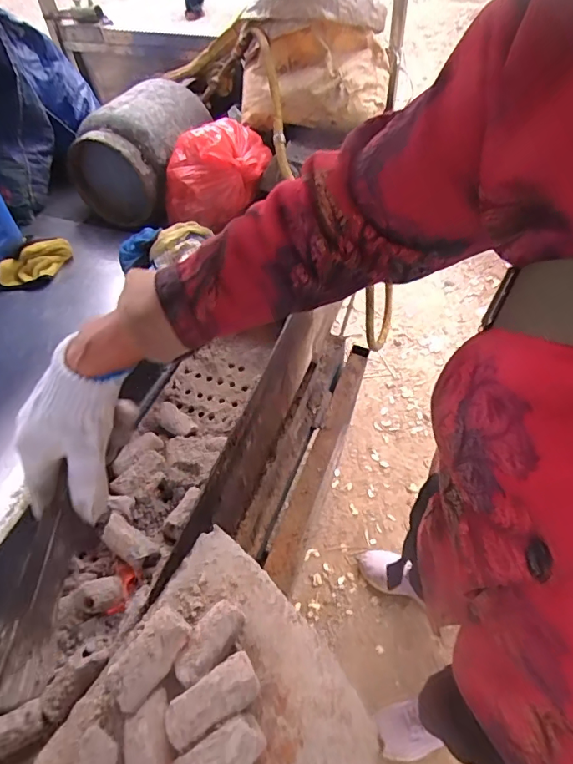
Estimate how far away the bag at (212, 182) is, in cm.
98.2
